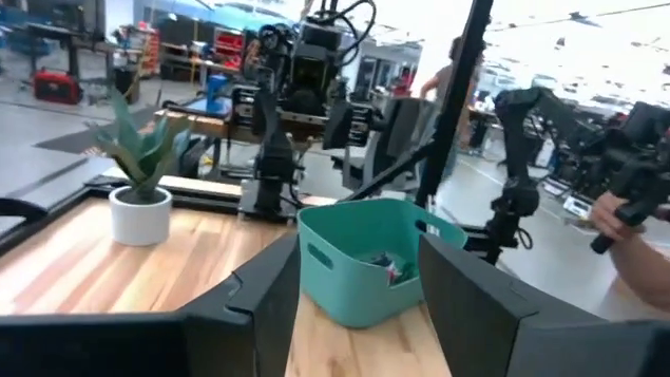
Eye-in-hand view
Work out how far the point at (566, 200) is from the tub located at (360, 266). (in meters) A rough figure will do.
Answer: about 4.62 meters
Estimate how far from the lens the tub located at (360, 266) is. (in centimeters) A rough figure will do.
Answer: about 44 centimeters
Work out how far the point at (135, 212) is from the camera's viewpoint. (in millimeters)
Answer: about 567 millimeters
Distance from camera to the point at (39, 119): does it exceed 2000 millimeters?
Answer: yes
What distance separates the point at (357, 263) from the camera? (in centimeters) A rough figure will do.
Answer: about 44 centimeters
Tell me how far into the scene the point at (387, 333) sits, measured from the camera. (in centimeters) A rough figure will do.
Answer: about 50 centimeters
